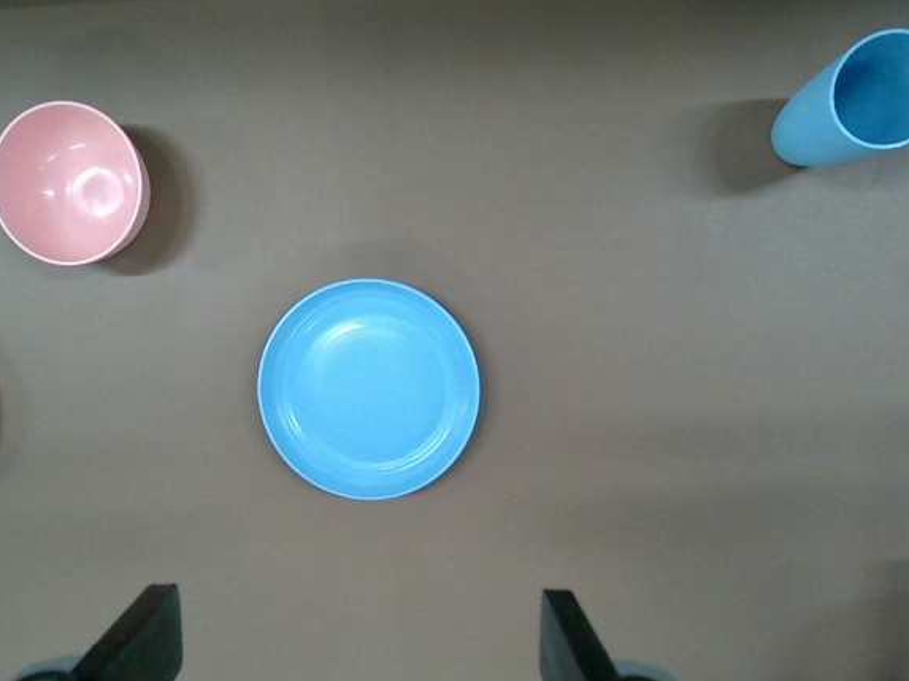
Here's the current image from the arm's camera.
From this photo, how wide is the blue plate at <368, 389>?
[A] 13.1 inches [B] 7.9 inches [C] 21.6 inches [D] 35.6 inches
B

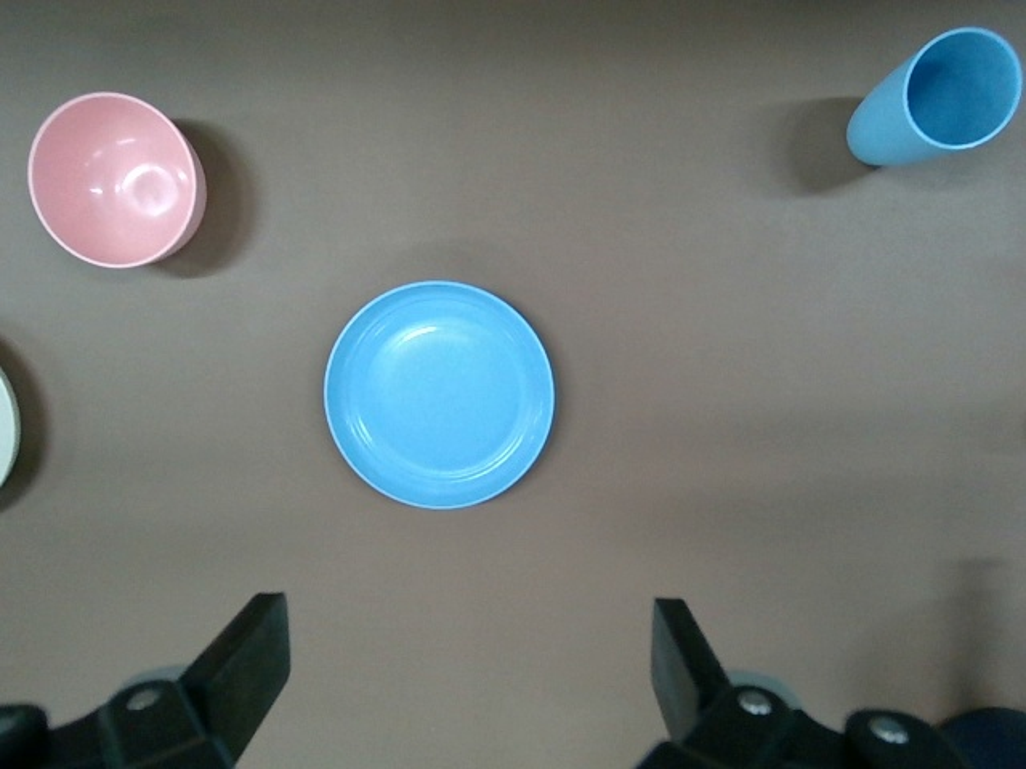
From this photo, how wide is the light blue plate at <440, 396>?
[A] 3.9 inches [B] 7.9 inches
B

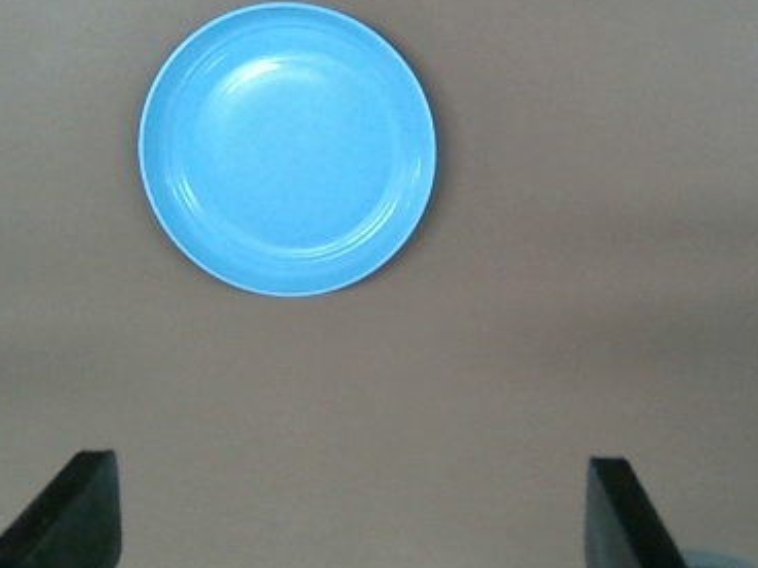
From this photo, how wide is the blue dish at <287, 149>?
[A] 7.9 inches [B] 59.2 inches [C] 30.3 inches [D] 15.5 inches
A

